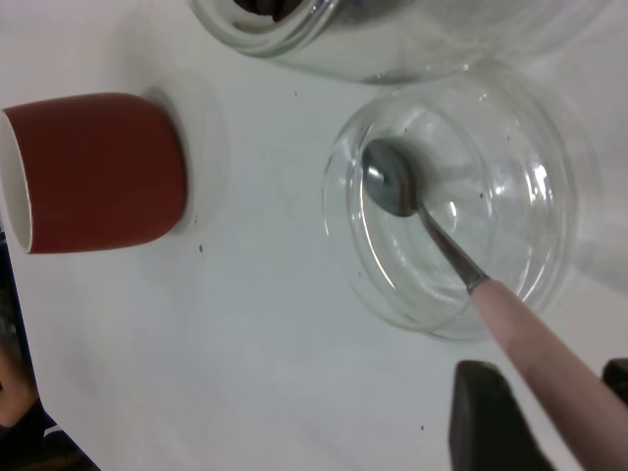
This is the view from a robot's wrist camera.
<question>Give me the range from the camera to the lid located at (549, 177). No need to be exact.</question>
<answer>17 centimeters from the camera.</answer>
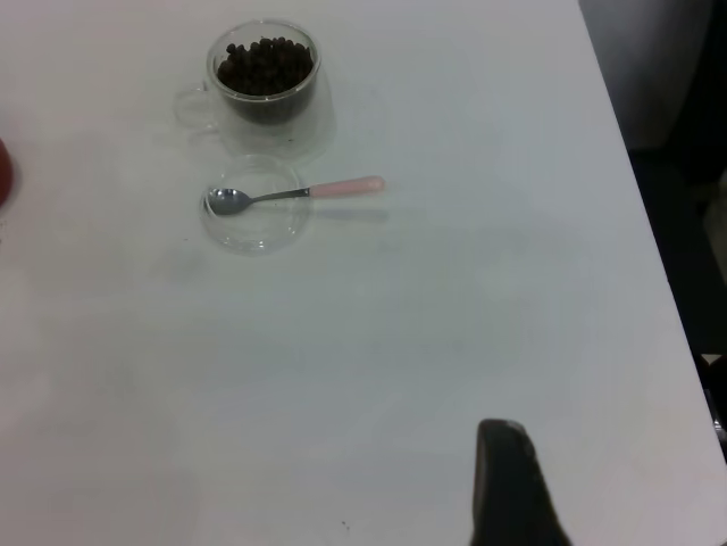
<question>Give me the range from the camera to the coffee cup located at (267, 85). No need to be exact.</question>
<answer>54 centimeters from the camera.</answer>
